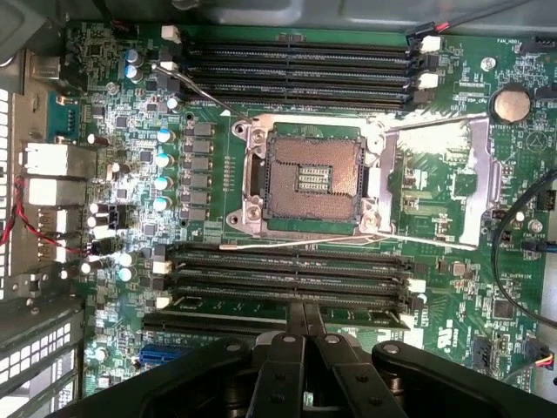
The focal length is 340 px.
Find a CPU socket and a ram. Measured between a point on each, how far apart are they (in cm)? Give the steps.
CPU socket: at (313, 178), depth ≈ 20.9 cm
Ram: at (218, 303), depth ≈ 20.2 cm
Gap across the image ≈ 9.3 cm
Depth gap = 20.9 - 20.2 = 0.7 cm
Straight-line distance = √(gap across the image² + depth gap²) = √(9.3² + 0.7²) = 9.3 cm
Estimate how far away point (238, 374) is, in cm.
9.6
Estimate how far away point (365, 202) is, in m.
0.206
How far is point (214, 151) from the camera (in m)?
0.212
